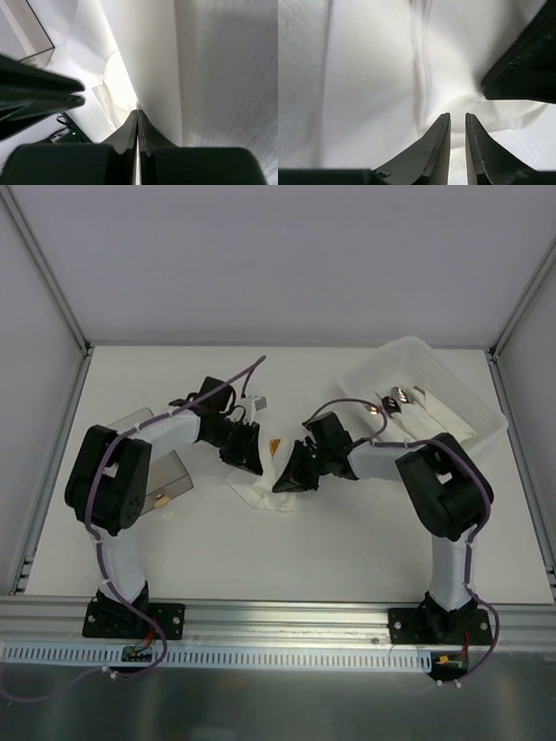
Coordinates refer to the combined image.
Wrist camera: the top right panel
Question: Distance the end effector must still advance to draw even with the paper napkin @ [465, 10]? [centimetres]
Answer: 6.4

